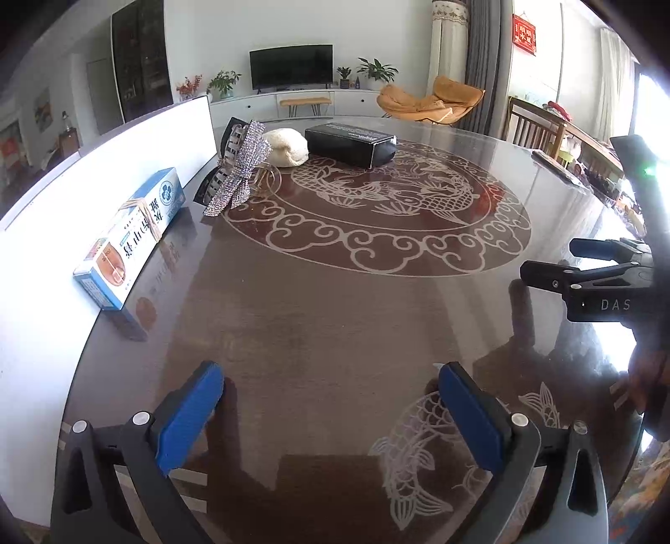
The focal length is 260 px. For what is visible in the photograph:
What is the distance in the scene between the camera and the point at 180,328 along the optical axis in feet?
0.430

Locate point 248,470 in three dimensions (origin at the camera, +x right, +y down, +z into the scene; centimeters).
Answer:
(-3.3, 7.5, 8.5)

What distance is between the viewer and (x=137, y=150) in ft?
0.515

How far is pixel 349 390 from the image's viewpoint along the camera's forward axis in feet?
0.361

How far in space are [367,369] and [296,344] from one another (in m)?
0.037

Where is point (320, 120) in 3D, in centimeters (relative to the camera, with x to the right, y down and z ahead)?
(-1.5, -36.4, 46.4)

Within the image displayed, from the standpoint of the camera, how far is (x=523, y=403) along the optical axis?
0.097 m

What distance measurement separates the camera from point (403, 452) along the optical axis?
90 mm

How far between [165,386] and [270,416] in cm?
5.9

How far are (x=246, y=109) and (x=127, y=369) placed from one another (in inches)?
116.58

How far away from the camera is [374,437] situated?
95mm

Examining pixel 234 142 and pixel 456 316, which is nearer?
pixel 456 316

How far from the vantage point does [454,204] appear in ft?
0.725

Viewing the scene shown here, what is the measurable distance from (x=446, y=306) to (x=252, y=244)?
136 mm

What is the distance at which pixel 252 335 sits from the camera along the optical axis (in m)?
0.129

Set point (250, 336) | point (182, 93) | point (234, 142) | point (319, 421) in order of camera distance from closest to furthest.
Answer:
1. point (319, 421)
2. point (250, 336)
3. point (234, 142)
4. point (182, 93)

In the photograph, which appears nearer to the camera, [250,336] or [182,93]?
[250,336]

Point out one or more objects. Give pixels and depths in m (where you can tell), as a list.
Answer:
- rhinestone bow hair clip (241,170): 0.181 m
- white box wall (84,184)
- black box (352,144): 0.255 m
- blue-and-white carton (132,237): 0.149 m
